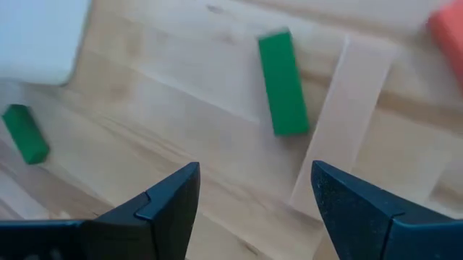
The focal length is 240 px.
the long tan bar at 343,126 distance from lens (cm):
15.4
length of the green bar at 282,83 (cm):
7.5
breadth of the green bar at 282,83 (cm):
2.4
